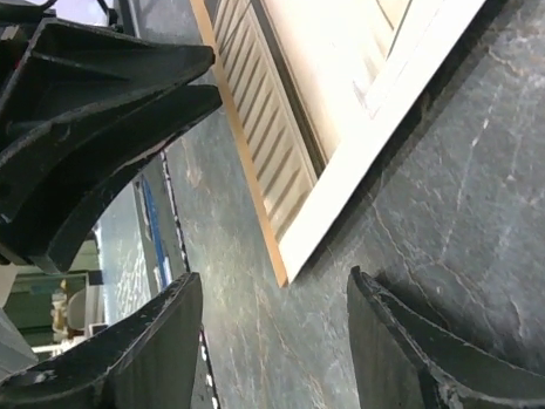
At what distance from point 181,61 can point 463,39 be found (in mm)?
150

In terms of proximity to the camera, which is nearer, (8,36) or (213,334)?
(8,36)

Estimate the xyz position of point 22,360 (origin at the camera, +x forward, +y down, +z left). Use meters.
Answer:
(0.198, 0.062, 0.099)

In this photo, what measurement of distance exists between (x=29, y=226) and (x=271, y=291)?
11.3cm

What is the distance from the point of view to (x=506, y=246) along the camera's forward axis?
0.103 m

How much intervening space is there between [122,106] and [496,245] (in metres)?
0.165

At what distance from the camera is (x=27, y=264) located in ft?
0.754

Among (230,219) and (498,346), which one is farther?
(230,219)

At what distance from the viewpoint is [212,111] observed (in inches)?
10.45

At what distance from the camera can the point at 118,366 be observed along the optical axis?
3.09 inches

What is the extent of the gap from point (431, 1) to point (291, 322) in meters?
0.126

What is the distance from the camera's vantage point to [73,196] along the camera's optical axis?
0.240 metres

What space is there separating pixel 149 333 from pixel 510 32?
9.2 centimetres

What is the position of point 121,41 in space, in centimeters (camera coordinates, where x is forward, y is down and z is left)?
(24.0, -7.6, 7.0)

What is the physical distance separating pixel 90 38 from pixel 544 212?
21.4 cm

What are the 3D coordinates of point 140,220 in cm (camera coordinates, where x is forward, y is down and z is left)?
(49.6, 1.6, 12.9)

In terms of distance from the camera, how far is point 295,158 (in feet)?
0.595

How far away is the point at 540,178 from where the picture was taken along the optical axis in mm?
95

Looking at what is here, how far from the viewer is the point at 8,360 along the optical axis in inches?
7.65

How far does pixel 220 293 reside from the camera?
0.916ft

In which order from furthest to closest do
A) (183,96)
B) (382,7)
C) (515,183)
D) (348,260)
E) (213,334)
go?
(213,334), (183,96), (348,260), (382,7), (515,183)

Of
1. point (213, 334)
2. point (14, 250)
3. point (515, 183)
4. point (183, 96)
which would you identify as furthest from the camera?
point (213, 334)

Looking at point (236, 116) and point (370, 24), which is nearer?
point (370, 24)
